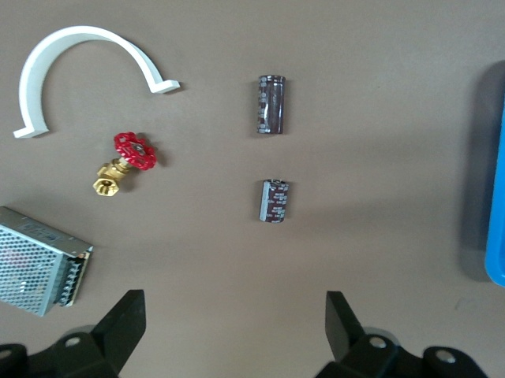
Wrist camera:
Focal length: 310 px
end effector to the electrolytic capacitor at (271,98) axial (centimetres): 17.4
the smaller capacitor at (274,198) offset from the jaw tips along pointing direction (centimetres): 18.8
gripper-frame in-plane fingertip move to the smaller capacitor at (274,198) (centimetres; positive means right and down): +3.2, -3.9
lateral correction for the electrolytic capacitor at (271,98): right
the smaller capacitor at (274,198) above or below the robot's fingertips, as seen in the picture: above
